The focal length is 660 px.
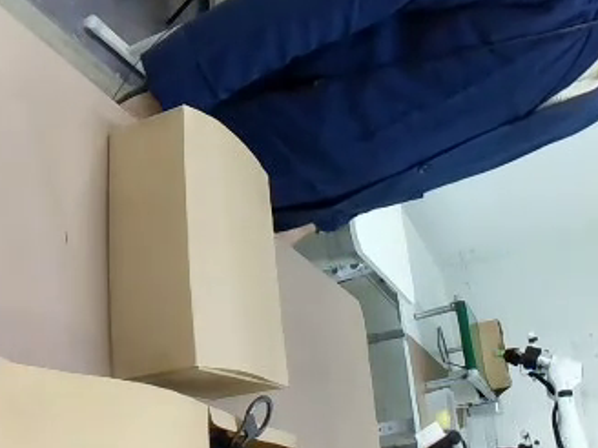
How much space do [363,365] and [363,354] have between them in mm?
25

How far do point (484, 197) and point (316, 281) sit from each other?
2.647 meters

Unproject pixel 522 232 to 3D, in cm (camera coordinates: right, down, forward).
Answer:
(132.5, 3.0, 378.6)

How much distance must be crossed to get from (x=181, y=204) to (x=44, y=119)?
14.1 centimetres

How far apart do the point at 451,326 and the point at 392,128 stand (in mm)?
2020

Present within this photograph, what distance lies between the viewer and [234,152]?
65.7 cm

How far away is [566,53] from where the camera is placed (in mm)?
807

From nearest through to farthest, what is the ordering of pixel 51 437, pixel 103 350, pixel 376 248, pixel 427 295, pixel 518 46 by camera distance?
pixel 51 437 → pixel 103 350 → pixel 518 46 → pixel 376 248 → pixel 427 295

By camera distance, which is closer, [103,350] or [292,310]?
[103,350]

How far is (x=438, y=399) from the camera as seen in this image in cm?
224.8

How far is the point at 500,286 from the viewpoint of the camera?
381.5 centimetres

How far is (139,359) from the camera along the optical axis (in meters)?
0.528

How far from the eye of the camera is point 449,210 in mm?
3641

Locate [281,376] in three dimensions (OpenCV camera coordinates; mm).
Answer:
(-18, 149, 638)

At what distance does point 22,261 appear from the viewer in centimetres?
47.1

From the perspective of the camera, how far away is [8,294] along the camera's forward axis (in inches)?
17.56

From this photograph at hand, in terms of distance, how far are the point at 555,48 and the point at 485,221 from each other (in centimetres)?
301.5

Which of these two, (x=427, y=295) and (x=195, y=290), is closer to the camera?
(x=195, y=290)

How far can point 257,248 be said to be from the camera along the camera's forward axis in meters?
0.662

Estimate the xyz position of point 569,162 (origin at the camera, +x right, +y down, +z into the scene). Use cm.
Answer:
(141.9, -35.2, 329.5)

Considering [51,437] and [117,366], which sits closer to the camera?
[51,437]

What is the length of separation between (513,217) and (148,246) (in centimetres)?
339.6

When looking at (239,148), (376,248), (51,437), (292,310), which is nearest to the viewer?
(51,437)
